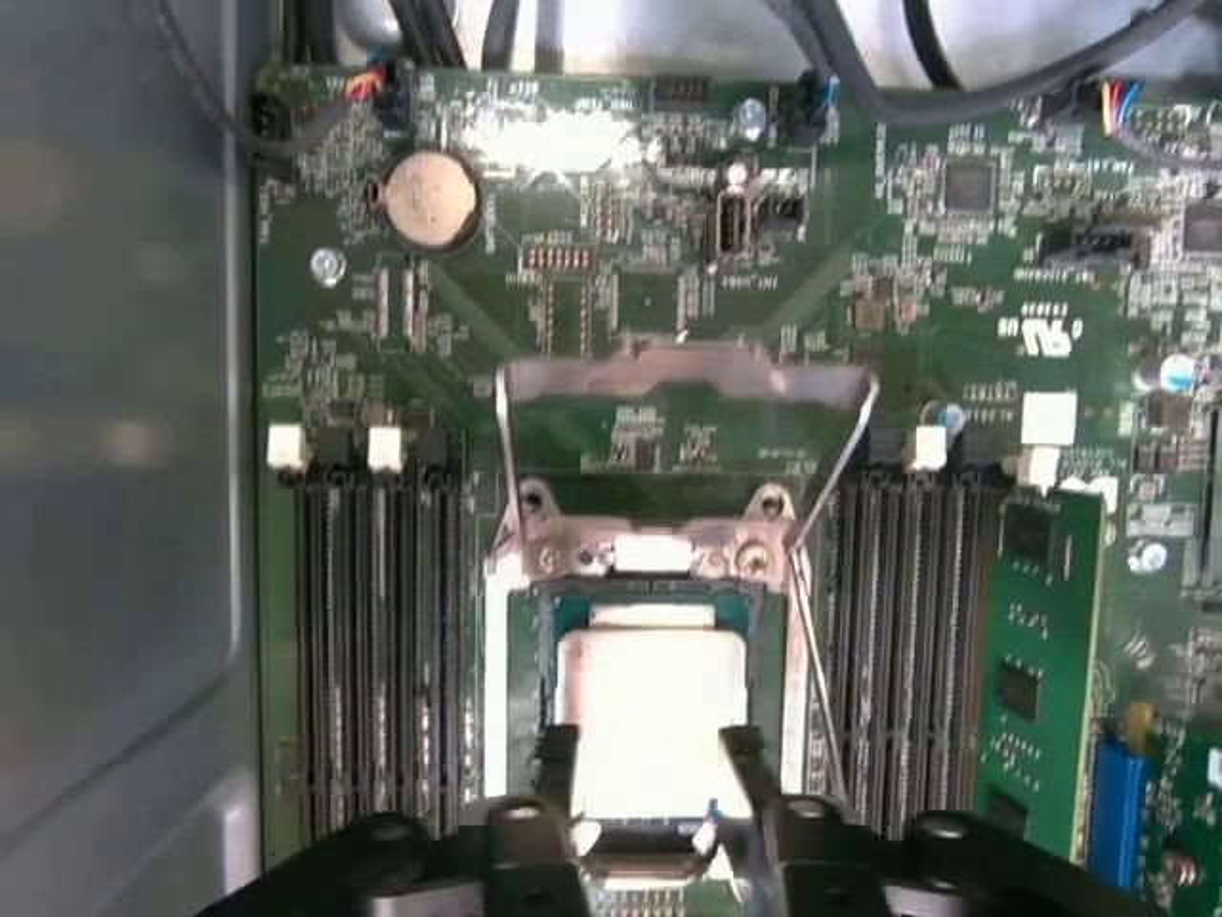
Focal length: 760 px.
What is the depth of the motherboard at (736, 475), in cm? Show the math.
Actual span ≈ 15.4 cm
Endpoints: (727, 812), (747, 85)
Apparent span = √((747 − 727)² + (812 − 85)²) = 727 px
Distance from the camera = focal length × actual span ÷ apparent span = 760 × 15.4 ÷ 727 = 16.1 cm
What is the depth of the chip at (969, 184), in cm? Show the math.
Actual span ≈ 1.1 cm
Endpoints: (969, 163), (969, 213)
Apparent span = 213 − 163 = 50 px
Distance from the camera = focal length × actual span ÷ apparent span = 760 × 1.1 ÷ 50 = 16.7 cm
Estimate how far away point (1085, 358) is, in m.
0.179
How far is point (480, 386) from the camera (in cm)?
17.4
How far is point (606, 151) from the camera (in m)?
0.172
